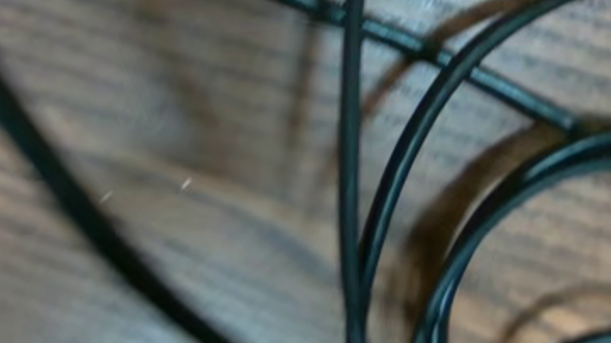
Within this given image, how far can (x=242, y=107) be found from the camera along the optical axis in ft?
0.438

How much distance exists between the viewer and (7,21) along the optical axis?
127 mm

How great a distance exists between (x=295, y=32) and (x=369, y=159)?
35mm

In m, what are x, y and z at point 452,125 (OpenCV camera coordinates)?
(0.037, -0.011, 0.137)

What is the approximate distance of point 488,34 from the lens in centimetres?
13.2

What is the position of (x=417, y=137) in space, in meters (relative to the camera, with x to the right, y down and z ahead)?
(0.028, -0.008, 0.136)

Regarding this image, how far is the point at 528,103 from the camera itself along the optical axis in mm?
136

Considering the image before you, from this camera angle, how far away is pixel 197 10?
0.129 metres

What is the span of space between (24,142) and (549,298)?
0.462ft

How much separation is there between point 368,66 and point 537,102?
0.143 ft

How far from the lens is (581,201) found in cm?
14.3

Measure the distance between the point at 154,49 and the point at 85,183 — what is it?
36 millimetres

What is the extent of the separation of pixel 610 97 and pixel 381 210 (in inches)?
2.57

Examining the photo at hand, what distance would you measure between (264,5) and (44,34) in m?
0.050

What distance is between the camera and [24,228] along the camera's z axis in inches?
5.36

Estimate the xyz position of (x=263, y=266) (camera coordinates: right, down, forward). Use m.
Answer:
(-0.011, 0.025, 0.141)

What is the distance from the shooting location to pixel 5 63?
0.423 ft

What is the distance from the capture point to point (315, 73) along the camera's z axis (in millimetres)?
133
